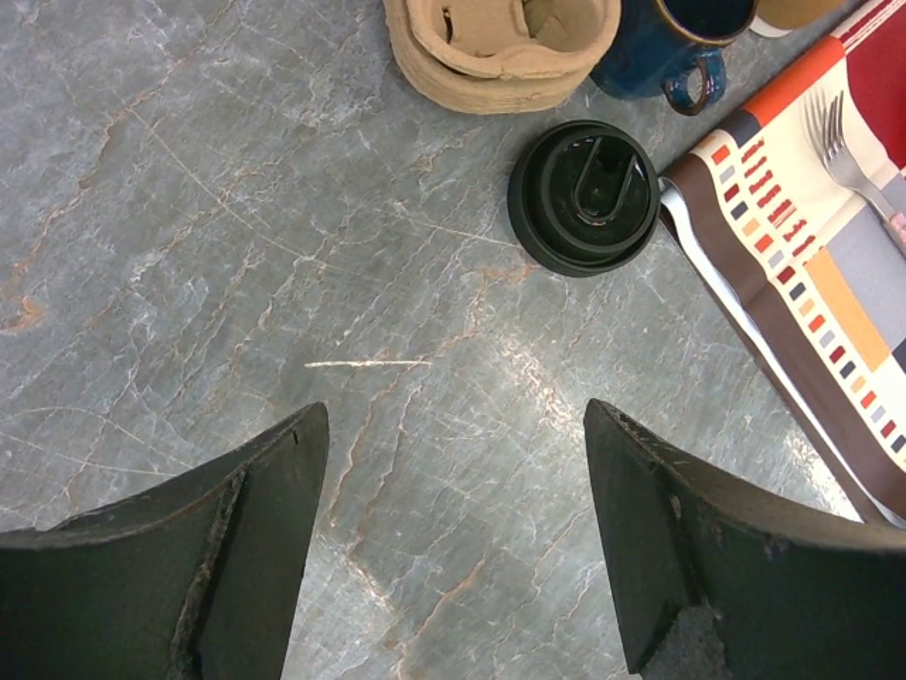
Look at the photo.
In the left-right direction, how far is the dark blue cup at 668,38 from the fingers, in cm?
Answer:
right 11 centimeters
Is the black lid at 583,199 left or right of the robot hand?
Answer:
right
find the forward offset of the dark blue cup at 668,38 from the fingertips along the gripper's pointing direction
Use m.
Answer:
0.21 meters
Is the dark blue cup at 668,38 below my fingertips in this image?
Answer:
no
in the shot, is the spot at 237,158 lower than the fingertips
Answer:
no
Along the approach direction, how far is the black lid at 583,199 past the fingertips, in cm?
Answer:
19 centimeters
